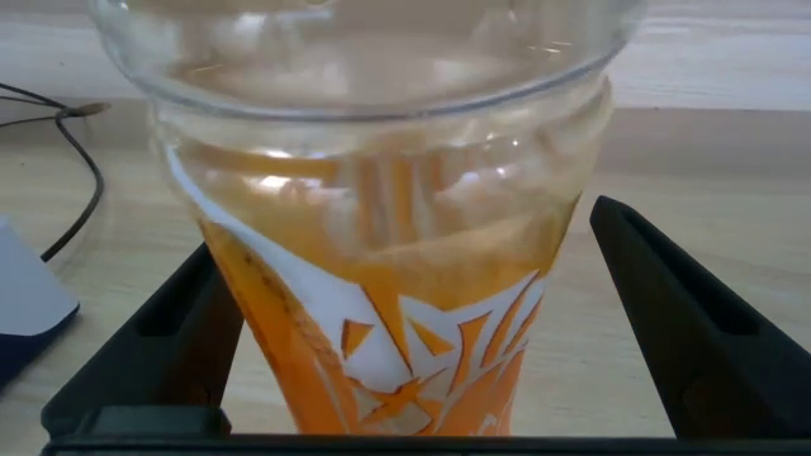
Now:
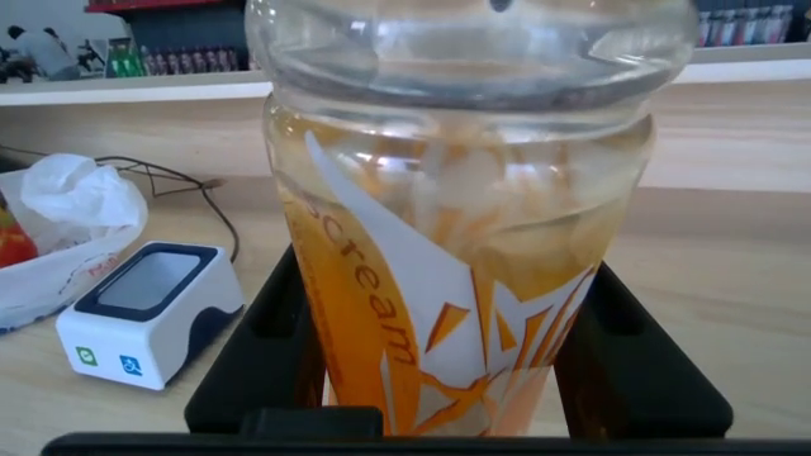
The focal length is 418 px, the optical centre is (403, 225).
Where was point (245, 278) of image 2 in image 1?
[98, 258]
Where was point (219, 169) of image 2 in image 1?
[100, 89]
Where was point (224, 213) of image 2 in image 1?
[89, 152]
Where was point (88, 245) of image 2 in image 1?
out of view
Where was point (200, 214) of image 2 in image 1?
[54, 154]
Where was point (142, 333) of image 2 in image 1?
out of view
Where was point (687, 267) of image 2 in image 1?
[790, 225]
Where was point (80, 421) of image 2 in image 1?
out of view
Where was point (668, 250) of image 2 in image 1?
[752, 197]
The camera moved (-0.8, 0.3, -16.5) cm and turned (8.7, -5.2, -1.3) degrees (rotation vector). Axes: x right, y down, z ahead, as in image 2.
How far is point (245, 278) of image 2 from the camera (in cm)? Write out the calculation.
Match in image 1: (98, 258)
Lens distortion: small
Corrected for the turn = (98, 258) rotated by (-8.7, 5.2, 1.3) degrees = (146, 313)
Shift in x = 146 − 245 = -99 px
Pixels from centre = 146 − 403 = -257 px
Depth = (focal length × move right − pixels from centre × move ahead) ÷ shift = (418 × (-0.8) − (-257) × (-16.5)) ÷ (-99) = (-334.4 − 4240.5) ÷ (-99) = -4574.9 ÷ (-99) = 46.2 cm
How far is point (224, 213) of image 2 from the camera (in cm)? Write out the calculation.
Match in image 1: (89, 152)
Lens distortion: small
Corrected for the turn = (89, 152) rotated by (-8.7, 5.2, 1.3) degrees = (150, 212)
Shift in x = 150 − 224 = -74 px
Pixels from centre = 150 − 403 = -253 px
Depth = (focal length × move right − pixels from centre × move ahead) ÷ shift = (418 × (-0.8) − (-253) × (-16.5)) ÷ (-74) = (-334.4 − 4174.5) ÷ (-74) = -4508.9 ÷ (-74) = 60.9 cm
